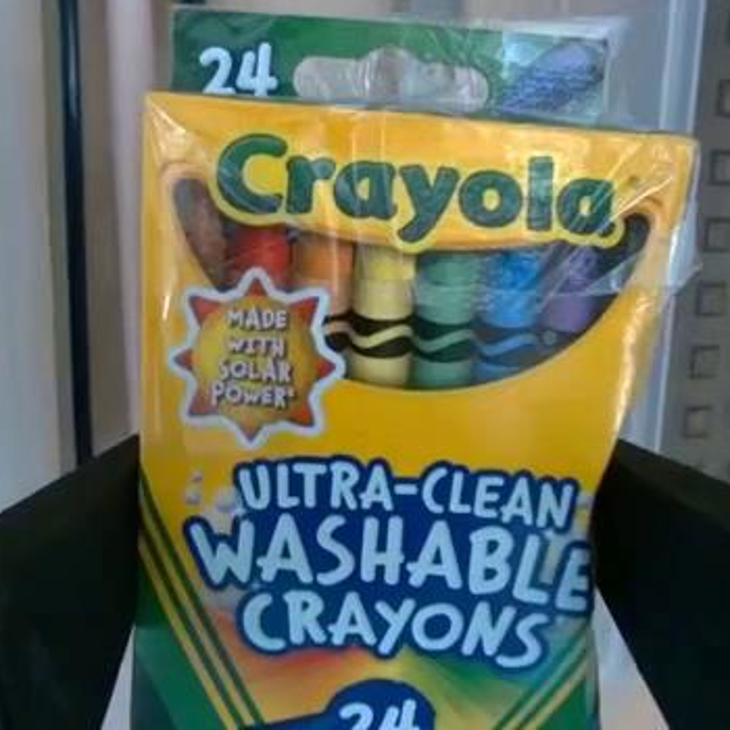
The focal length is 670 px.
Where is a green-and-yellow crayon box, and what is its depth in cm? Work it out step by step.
Pixel: (378, 439)
Opposite edges: (142, 411), (621, 423)
Size in pixels = √((621 − 142)² + (423 − 411)²) = 479 px
Real size ≈ 5.8 cm
Distance from the camera = focal length × real size / size in pixels = 670 × 5.8 / 479 = 8.1 cm
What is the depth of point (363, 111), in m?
0.075
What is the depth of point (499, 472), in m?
0.081
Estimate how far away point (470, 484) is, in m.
0.081
